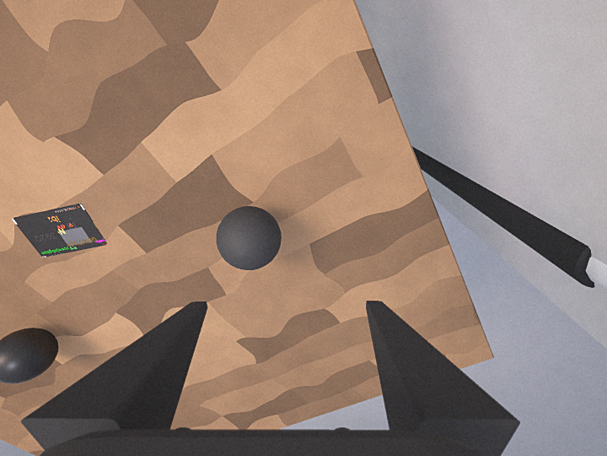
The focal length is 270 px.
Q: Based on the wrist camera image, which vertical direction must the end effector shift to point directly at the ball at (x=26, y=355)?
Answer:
Down, as the camera sees it.
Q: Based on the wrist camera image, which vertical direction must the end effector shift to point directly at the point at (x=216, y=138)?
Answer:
Up, as the camera sees it.
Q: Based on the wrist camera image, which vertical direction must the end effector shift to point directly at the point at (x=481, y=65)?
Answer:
Up, as the camera sees it.
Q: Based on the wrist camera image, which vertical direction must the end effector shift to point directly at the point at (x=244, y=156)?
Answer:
Up, as the camera sees it.
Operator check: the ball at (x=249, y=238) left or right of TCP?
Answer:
Left, I think.
